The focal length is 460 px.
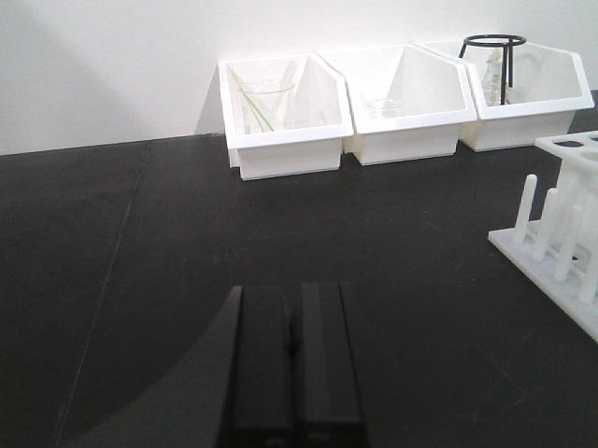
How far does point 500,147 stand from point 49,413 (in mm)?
596

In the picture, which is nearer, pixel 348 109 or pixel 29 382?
pixel 29 382

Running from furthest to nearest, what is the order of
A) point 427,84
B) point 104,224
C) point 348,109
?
point 427,84 > point 348,109 > point 104,224

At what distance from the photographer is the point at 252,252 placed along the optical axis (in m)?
0.45

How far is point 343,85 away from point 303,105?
168 mm

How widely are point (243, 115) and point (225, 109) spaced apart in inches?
1.77

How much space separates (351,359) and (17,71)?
2.544 feet

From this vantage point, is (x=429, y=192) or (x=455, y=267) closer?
(x=455, y=267)

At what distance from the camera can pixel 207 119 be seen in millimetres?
771

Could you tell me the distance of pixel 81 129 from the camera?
0.75 m

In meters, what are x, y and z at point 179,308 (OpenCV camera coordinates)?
(-0.091, 0.087, 0.385)

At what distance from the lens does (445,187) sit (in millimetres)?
548

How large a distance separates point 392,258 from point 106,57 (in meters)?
0.54

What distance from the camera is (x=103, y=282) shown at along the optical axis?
424 mm

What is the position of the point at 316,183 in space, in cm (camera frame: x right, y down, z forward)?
(3.4, -2.7, 57.8)

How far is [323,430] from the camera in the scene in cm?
7.0

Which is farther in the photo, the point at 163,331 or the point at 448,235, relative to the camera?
the point at 448,235

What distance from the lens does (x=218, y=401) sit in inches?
2.79

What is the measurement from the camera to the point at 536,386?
0.29 m

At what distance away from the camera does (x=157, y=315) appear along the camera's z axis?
37.9 cm

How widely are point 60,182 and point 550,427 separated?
0.61m

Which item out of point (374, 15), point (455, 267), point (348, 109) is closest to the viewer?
point (455, 267)

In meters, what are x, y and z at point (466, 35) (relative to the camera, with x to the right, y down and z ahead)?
(0.297, -0.282, 0.775)
